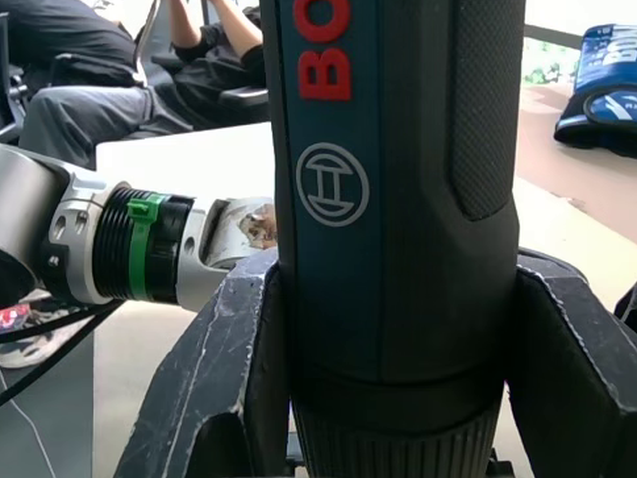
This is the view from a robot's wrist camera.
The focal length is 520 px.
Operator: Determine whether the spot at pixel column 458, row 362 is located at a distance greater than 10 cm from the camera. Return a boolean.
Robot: False
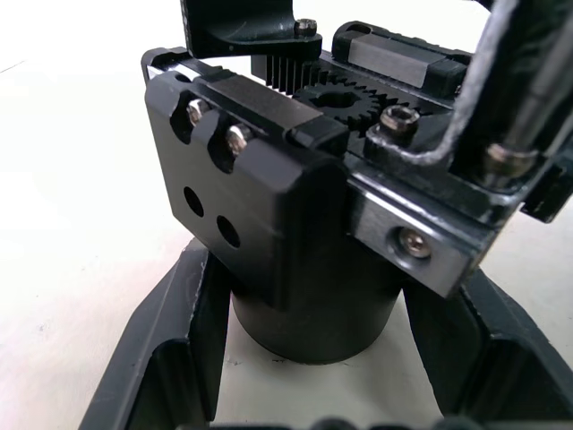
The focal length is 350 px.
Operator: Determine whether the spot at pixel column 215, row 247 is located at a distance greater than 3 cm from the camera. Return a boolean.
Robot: True
